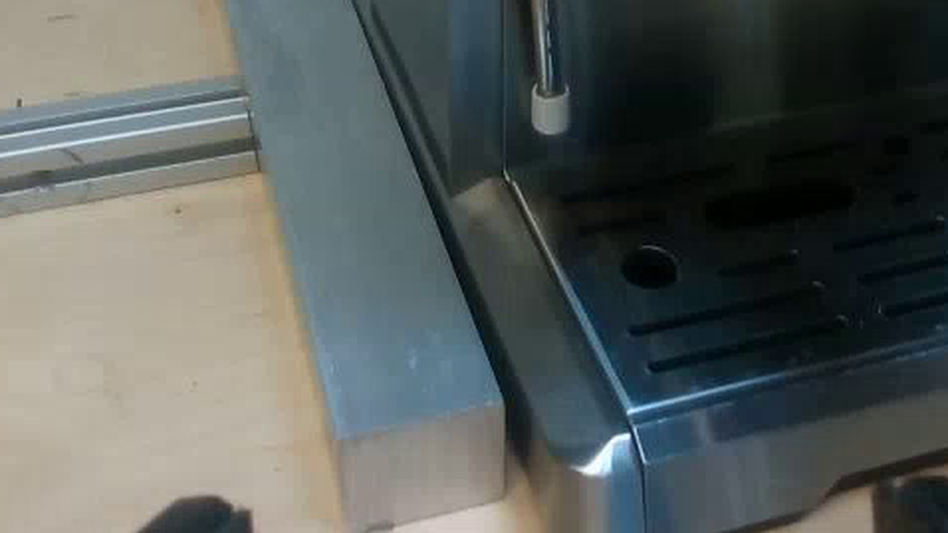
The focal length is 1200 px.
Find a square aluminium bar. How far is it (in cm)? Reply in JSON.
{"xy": [346, 226], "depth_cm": 40.6}
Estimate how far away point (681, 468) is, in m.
0.34
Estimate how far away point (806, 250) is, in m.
0.40
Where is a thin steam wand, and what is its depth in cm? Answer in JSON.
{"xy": [538, 10], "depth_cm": 37.2}
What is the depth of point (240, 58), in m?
0.47
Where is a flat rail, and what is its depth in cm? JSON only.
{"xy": [62, 147], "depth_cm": 47.0}
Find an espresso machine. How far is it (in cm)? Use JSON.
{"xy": [756, 48], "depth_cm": 41.8}
